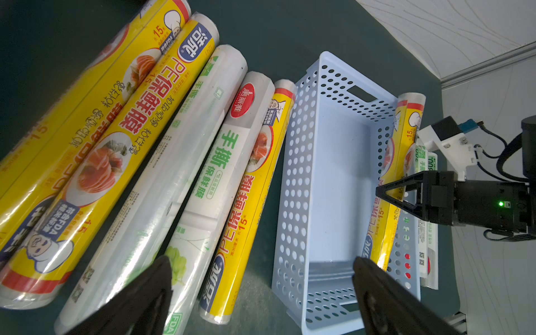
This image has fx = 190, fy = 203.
Determine the axial distance between the fingertips and the yellow-labelled cylindrical plastic-wrap roll at pixel (42,264). In cm, please. Reply in plain English.
The approach depth from the fingertips to the yellow-labelled cylindrical plastic-wrap roll at pixel (42,264) is about 3.3 centimeters.
distance left right from fingers to the yellow-labelled cylindrical plastic-wrap roll at pixel (42,264), in cm? Reply in plain English.
Lining my fingers up with the yellow-labelled cylindrical plastic-wrap roll at pixel (42,264) takes a sideways move of 17.1 centimeters left.
How far forward along the tool axis does the slim white cylindrical plastic-wrap roll at pixel (125,254) sit relative to the gripper's fingertips, in cm? Reply in plain English.
The approach-axis offset between the TCP and the slim white cylindrical plastic-wrap roll at pixel (125,254) is 5.0 centimeters.
Along the approach vector, what's the offset from the TCP to the basket at pixel (339,130), in cm? Reply in plain English.
Only counting the approach direction, the basket at pixel (339,130) is forward of the fingertip plane by 30.8 centimeters.
Which way is the basket at pixel (339,130) from the gripper, left or right? Reply in plain English.
To bring the tool in line with the basket at pixel (339,130), nudge it right.
